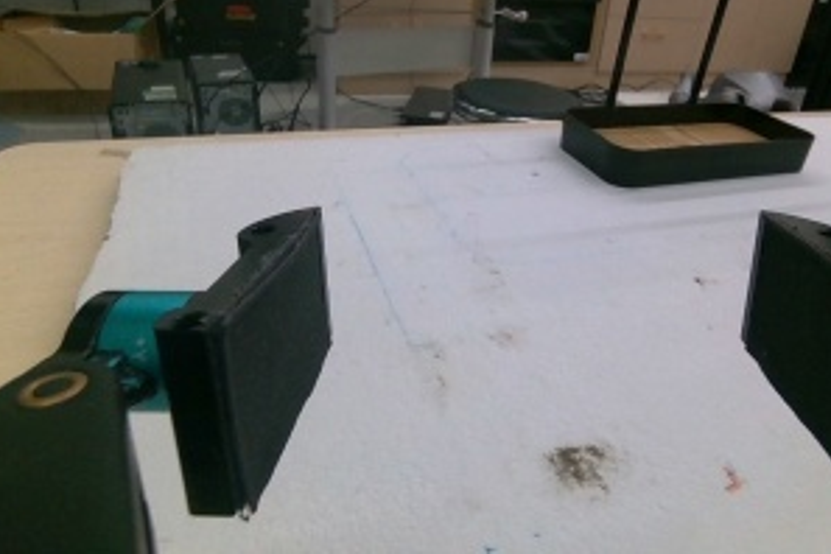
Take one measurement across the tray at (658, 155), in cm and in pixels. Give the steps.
Actual span ≈ 20.7 cm
Opposite edges: (563, 149), (812, 139)
Span in the image = sqrt((812 - 563)^2 + (149 - 139)^2) = 249 px
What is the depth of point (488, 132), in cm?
52.8
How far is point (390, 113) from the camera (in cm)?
251.8
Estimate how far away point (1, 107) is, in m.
2.152
